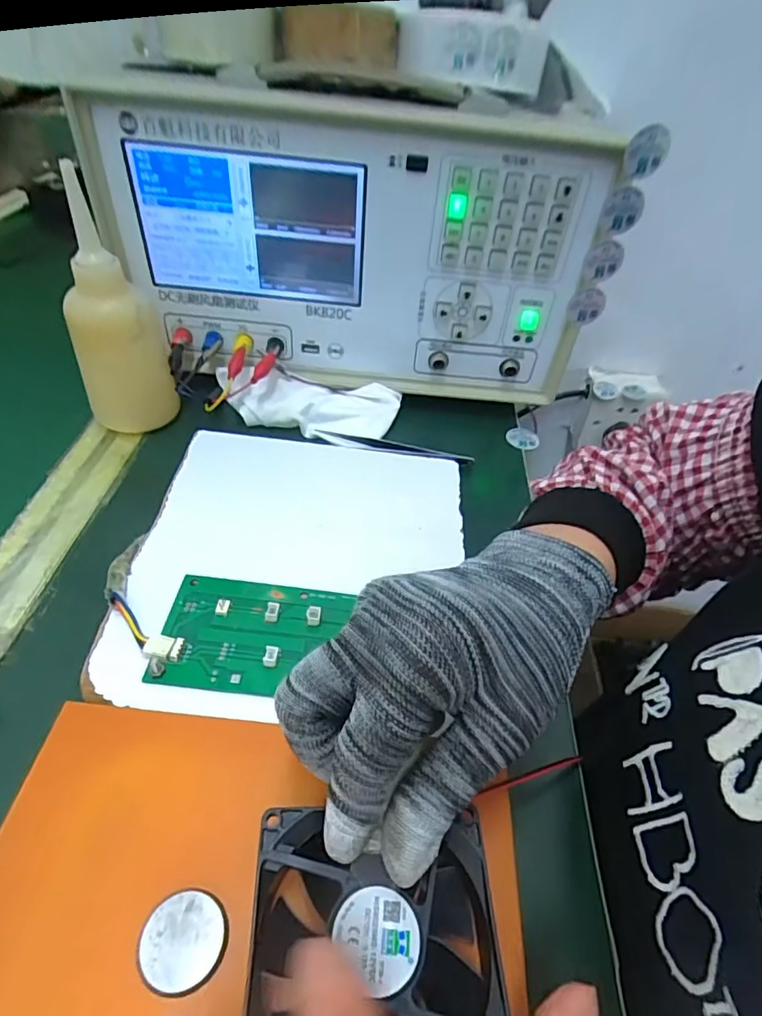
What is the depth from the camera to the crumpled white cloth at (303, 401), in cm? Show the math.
Edges: (230, 394), (394, 419)
True size across the view ≈ 13.3 cm
Size in pixels = √((394 − 230)² + (419 − 394)²) = 166 px
Focal length ≈ 520 px
Distance = focal length × true size / size in pixels = 520 × 13.3 / 166 = 41.7 cm
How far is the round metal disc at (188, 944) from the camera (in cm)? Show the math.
Edges: (182, 890), (182, 997)
True size across the view ≈ 3.7 cm
Size in pixels = 997 − 890 = 107 px
Distance = focal length × true size / size in pixels = 520 × 3.7 / 107 = 18.0 cm
